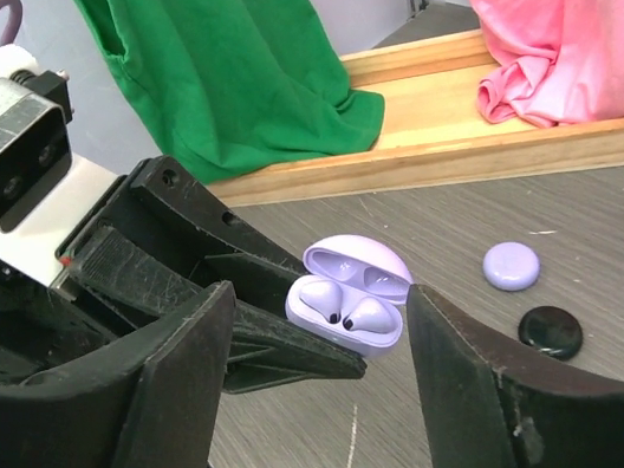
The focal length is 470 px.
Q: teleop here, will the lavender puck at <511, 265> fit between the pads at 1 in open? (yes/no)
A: No
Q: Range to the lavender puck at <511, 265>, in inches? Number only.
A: 16.5
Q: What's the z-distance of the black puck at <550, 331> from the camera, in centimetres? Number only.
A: 37.2
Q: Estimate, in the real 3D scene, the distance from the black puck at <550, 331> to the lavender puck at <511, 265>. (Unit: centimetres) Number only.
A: 7.0
